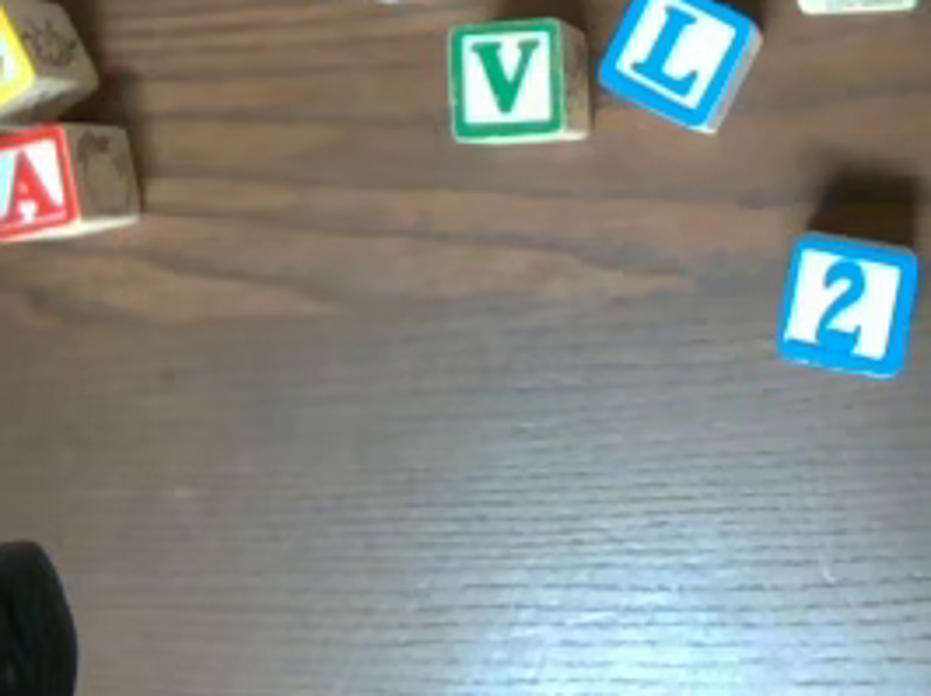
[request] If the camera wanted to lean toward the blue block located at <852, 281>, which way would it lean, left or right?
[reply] right
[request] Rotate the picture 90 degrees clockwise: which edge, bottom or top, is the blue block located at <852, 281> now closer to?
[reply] bottom
